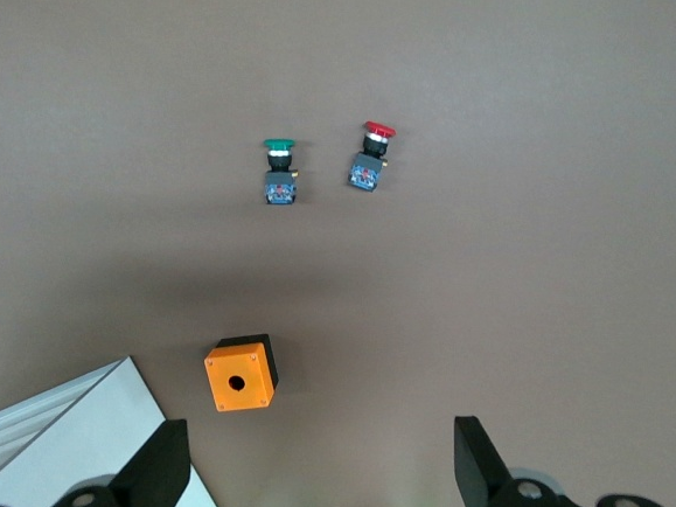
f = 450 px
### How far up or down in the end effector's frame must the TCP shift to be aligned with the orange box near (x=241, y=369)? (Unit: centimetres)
Down 12.8 cm.

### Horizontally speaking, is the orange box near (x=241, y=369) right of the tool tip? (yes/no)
No

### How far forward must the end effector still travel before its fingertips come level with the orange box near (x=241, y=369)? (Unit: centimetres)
Approximately 40.7 cm.

